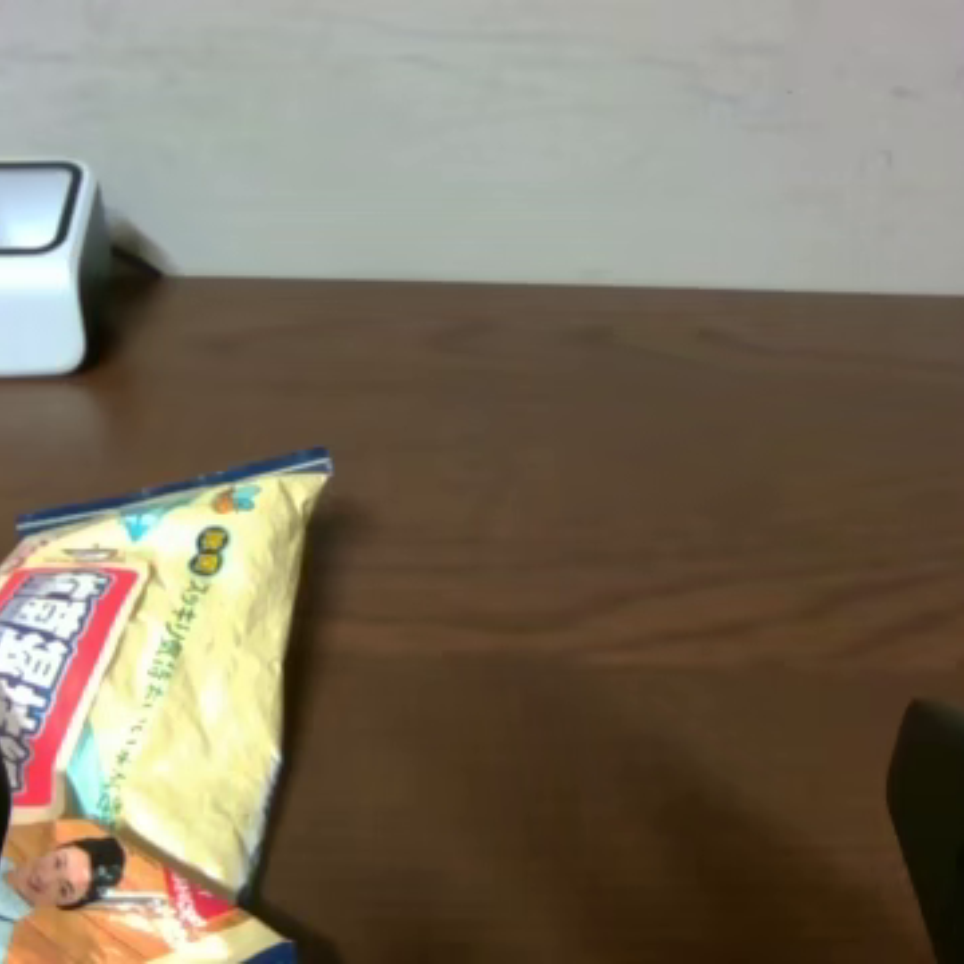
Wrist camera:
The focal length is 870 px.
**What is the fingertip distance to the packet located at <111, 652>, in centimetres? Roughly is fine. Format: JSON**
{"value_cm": 18}

